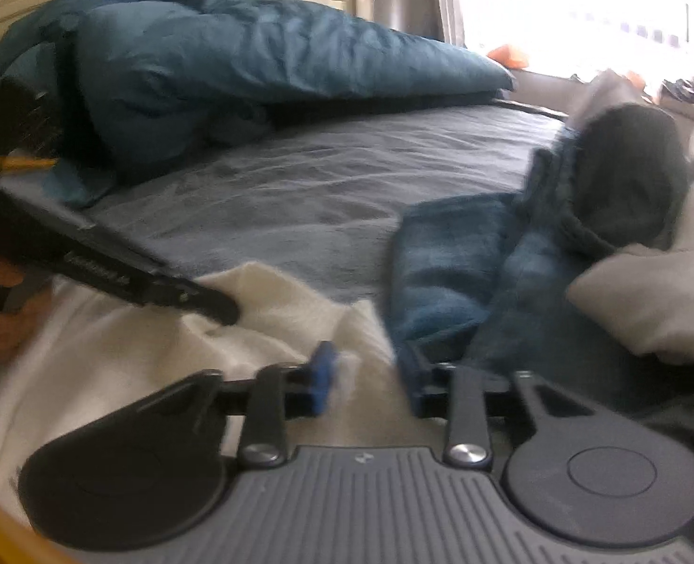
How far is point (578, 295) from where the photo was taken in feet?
0.380

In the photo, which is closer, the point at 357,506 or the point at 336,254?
the point at 357,506

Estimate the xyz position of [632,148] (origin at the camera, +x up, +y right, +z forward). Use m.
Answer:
(0.071, 0.152, 0.133)

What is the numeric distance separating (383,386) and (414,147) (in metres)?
0.433

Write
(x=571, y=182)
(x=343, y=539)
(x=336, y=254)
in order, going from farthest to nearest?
(x=336, y=254), (x=571, y=182), (x=343, y=539)

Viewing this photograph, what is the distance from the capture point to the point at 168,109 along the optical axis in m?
0.407

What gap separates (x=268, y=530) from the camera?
0.042 metres

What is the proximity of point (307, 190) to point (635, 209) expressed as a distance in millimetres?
310

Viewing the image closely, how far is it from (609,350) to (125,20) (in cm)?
66.1

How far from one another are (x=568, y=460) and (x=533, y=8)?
2.348 m

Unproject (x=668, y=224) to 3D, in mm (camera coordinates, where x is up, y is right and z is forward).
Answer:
(24, 141, 106)

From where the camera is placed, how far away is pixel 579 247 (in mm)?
142

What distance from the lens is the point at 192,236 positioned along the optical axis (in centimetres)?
30.3

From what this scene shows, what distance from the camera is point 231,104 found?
19.11 inches

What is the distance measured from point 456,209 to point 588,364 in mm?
175

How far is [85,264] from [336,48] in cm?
60.2

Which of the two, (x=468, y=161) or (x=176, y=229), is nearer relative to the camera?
(x=176, y=229)

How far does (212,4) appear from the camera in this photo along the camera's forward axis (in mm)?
566

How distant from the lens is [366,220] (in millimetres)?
306

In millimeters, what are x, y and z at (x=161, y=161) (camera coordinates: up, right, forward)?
(177, -282, 457)

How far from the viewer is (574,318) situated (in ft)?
0.384

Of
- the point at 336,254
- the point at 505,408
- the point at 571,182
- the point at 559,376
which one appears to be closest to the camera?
the point at 505,408

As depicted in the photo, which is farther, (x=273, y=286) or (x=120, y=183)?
(x=120, y=183)
